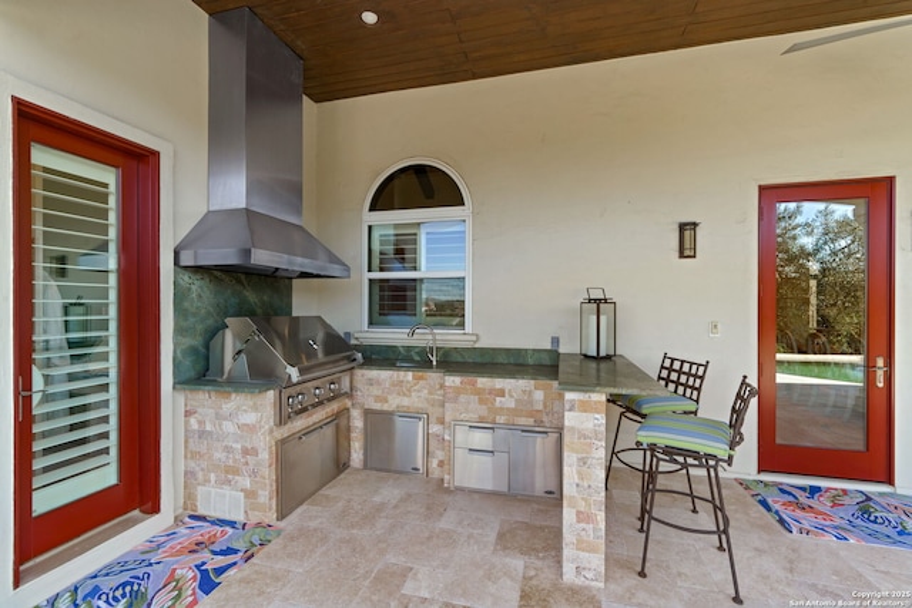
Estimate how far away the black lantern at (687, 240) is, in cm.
322.5
